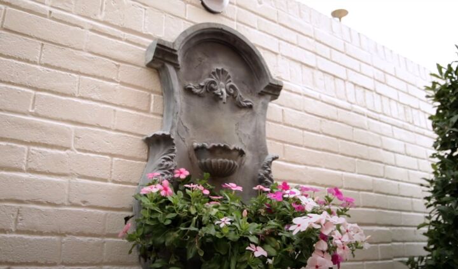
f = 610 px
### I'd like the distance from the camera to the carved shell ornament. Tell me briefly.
The depth of the carved shell ornament is 1.64 m.

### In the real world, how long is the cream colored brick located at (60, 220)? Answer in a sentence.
Based on the photo, the length of the cream colored brick located at (60, 220) is estimated at 0.19 m.

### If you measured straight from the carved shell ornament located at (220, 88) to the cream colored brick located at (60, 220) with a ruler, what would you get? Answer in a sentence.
A string stretched from the carved shell ornament located at (220, 88) to the cream colored brick located at (60, 220) would measure 0.55 m.

